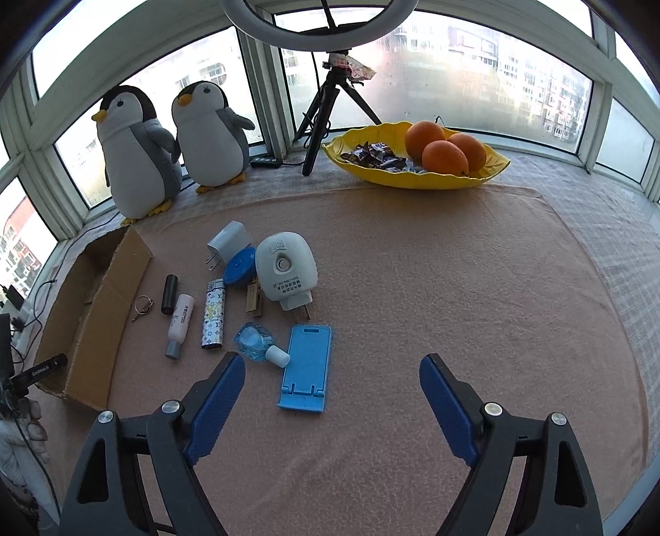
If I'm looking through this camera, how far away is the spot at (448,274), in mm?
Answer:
248
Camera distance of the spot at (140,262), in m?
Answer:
0.292
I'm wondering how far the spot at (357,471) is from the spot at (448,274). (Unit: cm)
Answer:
20.5
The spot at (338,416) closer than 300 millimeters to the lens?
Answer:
yep
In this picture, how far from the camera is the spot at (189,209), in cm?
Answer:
39.6
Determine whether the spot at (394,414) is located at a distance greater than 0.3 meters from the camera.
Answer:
nope
